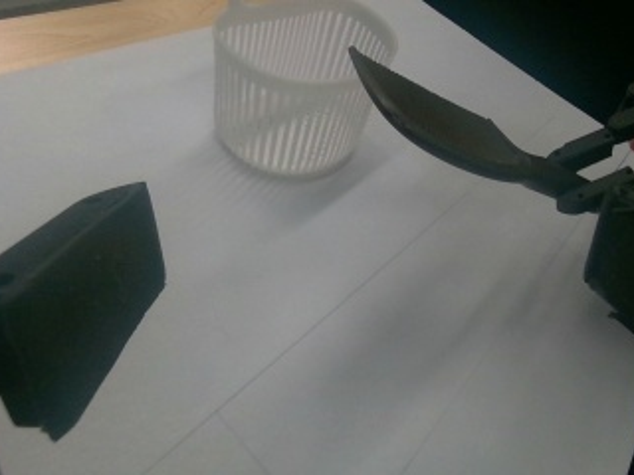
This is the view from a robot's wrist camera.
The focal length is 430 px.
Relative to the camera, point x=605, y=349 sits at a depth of 30.9 cm.
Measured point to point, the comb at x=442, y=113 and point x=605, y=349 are 24.4 cm apart.
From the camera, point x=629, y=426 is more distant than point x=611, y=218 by 19.9 cm.
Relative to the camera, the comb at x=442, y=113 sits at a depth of 19.3 cm.
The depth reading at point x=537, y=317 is 31.3 cm.
